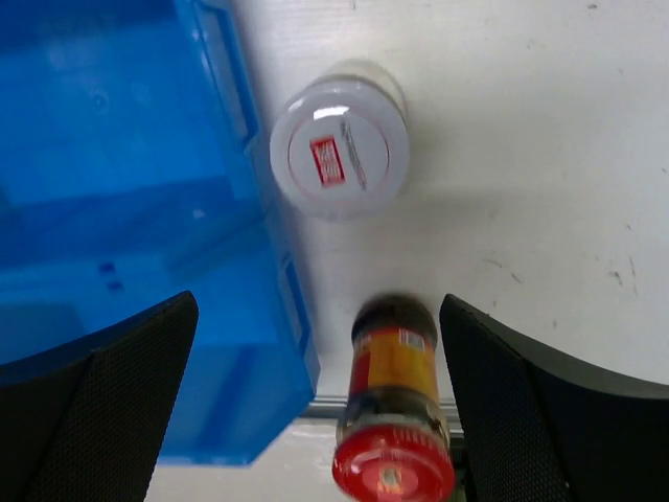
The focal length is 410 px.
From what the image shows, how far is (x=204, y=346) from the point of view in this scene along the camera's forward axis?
371 millimetres

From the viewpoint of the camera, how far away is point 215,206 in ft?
0.810

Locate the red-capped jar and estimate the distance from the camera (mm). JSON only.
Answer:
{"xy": [395, 417], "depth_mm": 215}

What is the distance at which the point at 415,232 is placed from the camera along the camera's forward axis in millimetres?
293

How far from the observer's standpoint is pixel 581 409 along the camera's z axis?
6.3cm

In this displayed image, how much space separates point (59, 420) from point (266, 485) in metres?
0.453

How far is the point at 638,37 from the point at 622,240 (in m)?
0.125

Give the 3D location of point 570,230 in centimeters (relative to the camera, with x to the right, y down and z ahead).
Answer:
(16.1, -1.8, 27.7)

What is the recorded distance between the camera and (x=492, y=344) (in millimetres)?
99

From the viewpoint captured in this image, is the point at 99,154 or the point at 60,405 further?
the point at 99,154

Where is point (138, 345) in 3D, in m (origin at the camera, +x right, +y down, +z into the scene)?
(-0.052, 0.023, 0.107)

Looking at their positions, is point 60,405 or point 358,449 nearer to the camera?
point 60,405

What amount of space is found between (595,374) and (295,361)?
23.6 centimetres

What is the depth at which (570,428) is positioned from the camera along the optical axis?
66mm

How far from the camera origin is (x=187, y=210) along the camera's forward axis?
25.0cm

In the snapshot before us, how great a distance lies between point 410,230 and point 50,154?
0.267 meters

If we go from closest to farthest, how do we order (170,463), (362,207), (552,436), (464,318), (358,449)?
(552,436) → (464,318) → (362,207) → (358,449) → (170,463)

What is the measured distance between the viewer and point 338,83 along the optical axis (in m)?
0.167
